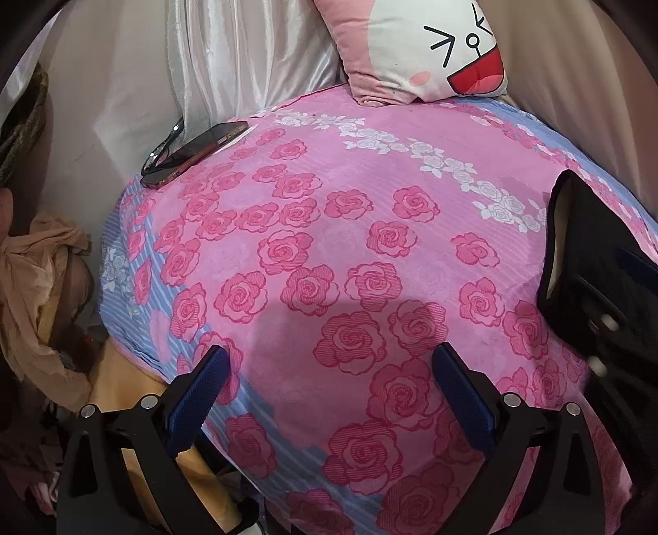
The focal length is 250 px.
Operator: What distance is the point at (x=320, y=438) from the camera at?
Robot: In camera coordinates, the point at (x=320, y=438) has a depth of 90 mm.
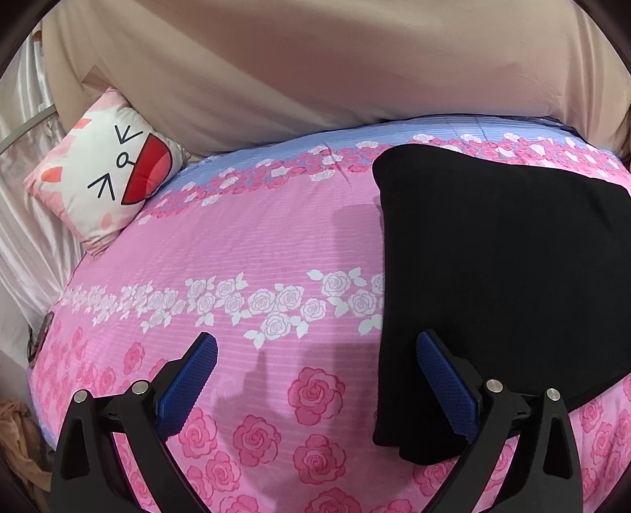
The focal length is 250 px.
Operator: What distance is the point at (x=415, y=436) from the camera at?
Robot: In camera coordinates, the point at (x=415, y=436) has a depth of 88 mm.
